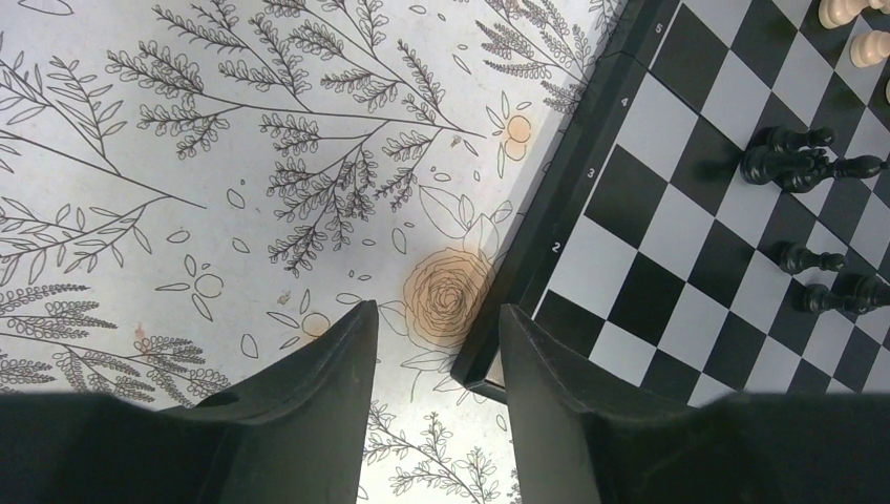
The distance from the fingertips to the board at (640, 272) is 9.1 centimeters.
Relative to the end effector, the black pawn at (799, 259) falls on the right.
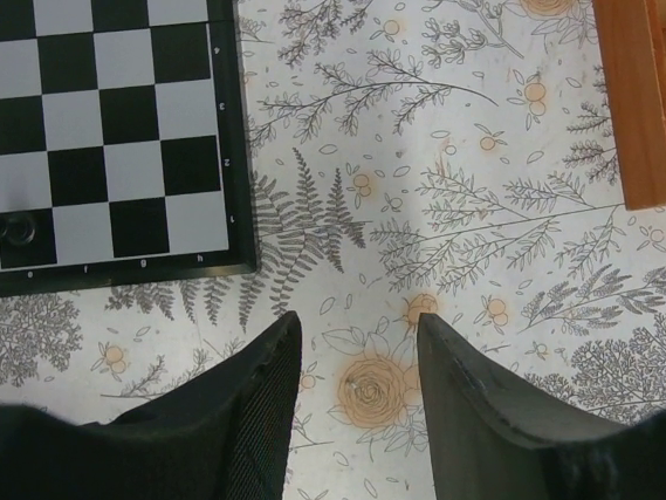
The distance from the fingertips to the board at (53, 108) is 24.1 centimeters.
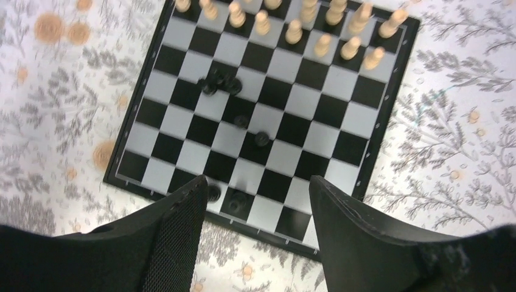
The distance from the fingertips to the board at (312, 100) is 16.5 centimeters.
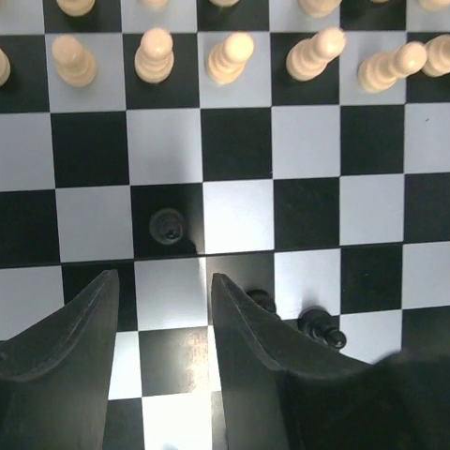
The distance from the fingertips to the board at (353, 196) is 9.8 centimeters.
